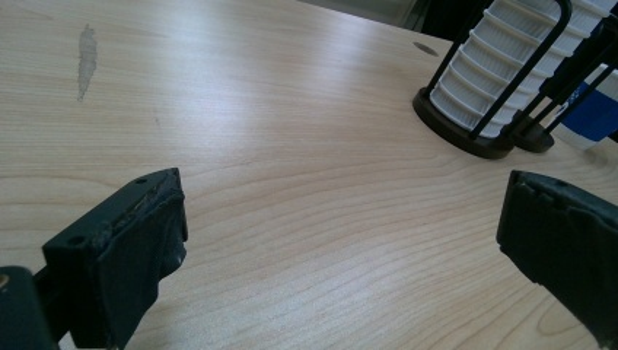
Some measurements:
- Can you tell how far the surface at (x=268, y=63) is from the camera?
- Around 11.0 inches.
- please estimate depth for the surface at (x=403, y=150)
- Around 9.7 inches.
- How far is the surface at (x=403, y=150) from the surface at (x=506, y=328)?
- Around 5.3 inches.
- I'd like the distance from the camera to the surface at (x=506, y=328).
- Around 6.0 inches.
- Could you estimate how far the surface at (x=276, y=118) is from the camera?
- Around 8.6 inches.
- Can you tell how far the surface at (x=63, y=59) is from the camera?
- Around 7.3 inches.
- What distance is the surface at (x=200, y=324) from the camera at?
- Around 4.3 inches.
